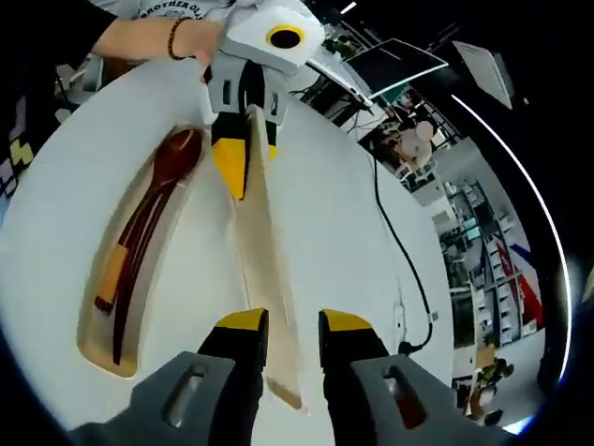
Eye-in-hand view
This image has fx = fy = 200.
If I'm looking through this camera, how far away is point (x=326, y=219) (cm)? Return JSON.
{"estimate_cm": 28.0}
Checking: how far is point (x=304, y=245) from my camera right now (cm)? Return JSON.
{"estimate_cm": 23.4}
how far away is point (x=207, y=159) from the camera in this shot
(in cm) Return JSON.
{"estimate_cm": 19.8}
What's the depth to point (x=462, y=244) (cm)? Return JSON.
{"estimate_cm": 295.6}
How far does point (x=175, y=122) lie from the point of view of this shot (cm)? Return JSON.
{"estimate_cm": 18.8}
Is the camera closer to point (x=383, y=252) than to point (x=242, y=70)? Return JSON.
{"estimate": false}
Report the point-to-point distance between point (x=462, y=244) and point (x=383, y=252). (in cm) Return JSON.
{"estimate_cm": 414.5}
How far would I have to move to get from point (x=242, y=70) to point (x=326, y=219) in a straight line (cm)? Return JSON.
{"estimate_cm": 21.7}
